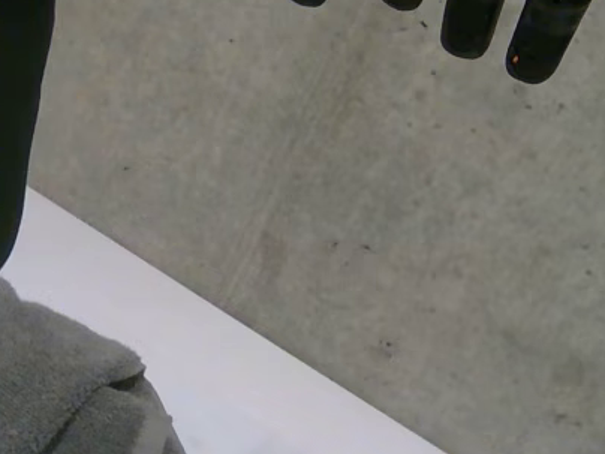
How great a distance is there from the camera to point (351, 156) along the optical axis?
2.316ft

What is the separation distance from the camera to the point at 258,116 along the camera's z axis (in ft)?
2.42

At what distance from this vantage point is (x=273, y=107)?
0.73 meters

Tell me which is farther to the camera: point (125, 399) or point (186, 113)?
point (186, 113)

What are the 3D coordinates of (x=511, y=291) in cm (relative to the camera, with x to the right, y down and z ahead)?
(23.2, 7.1, 66.2)

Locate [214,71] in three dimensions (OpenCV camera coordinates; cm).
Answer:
(-11.2, -20.0, 75.2)

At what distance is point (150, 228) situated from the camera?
0.81m

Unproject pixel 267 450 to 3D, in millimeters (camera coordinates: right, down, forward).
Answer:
(-34, 217, 578)

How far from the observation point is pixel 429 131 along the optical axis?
2.208 feet

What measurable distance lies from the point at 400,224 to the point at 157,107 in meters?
0.36

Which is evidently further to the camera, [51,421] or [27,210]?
[27,210]

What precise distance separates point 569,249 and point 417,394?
24.1 centimetres

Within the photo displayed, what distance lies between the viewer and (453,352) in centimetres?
69.0

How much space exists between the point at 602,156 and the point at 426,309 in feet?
0.82

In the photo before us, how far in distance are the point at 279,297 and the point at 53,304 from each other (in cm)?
27.0

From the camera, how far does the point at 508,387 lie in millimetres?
673

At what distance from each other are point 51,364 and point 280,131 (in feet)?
1.41

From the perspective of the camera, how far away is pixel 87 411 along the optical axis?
377 mm

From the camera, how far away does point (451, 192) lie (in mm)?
672

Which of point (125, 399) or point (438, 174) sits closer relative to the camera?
point (125, 399)

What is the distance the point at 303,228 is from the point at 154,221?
0.21 meters
